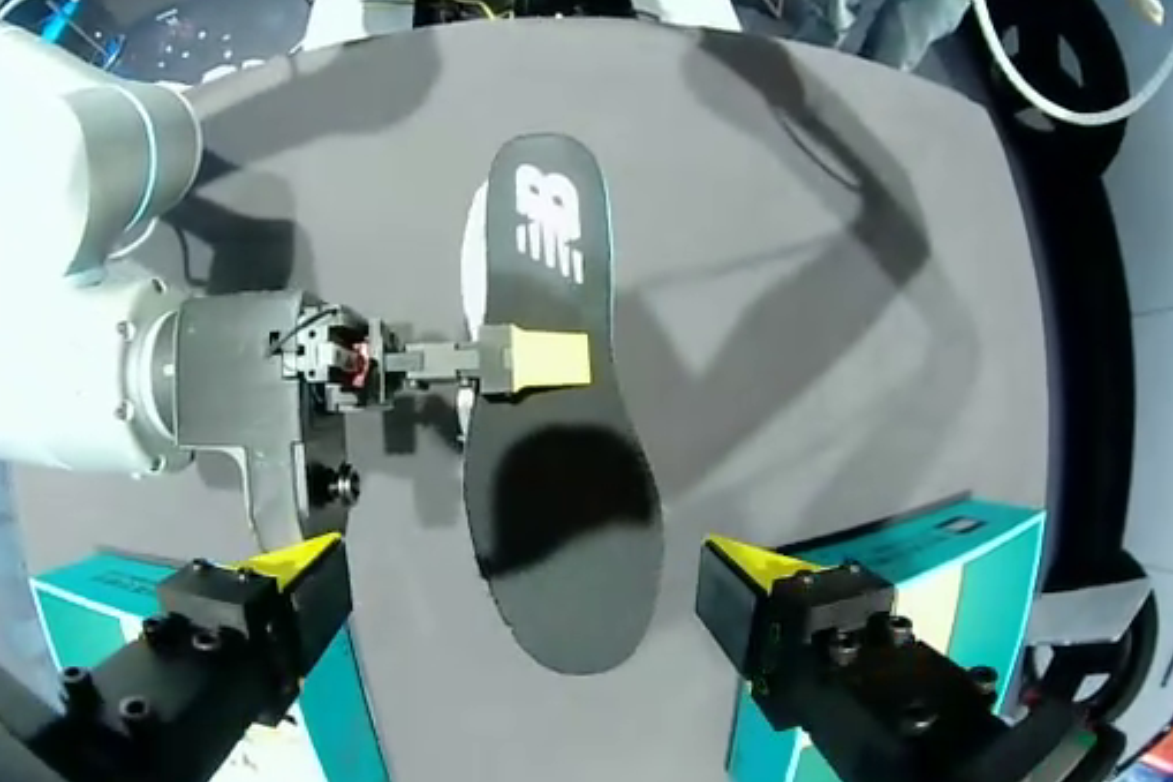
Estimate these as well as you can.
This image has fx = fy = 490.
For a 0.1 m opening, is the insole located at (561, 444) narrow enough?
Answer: yes
